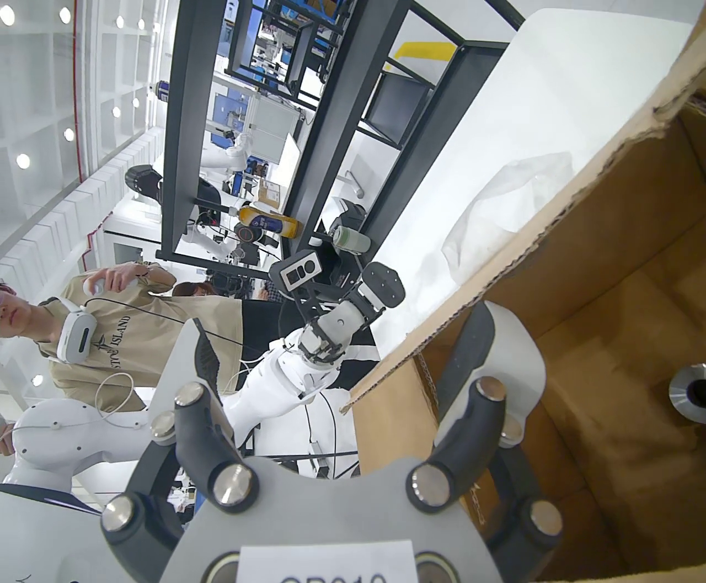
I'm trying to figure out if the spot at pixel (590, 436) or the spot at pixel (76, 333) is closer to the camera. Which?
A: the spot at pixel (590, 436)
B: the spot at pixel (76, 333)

A

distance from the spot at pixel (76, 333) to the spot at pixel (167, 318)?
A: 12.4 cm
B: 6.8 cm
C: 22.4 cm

C

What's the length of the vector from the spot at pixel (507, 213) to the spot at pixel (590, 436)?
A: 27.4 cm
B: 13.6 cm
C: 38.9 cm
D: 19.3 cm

A

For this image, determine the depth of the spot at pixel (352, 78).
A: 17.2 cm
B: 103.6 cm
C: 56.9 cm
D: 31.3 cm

C

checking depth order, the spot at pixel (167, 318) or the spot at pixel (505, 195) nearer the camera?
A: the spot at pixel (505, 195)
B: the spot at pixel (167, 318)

A

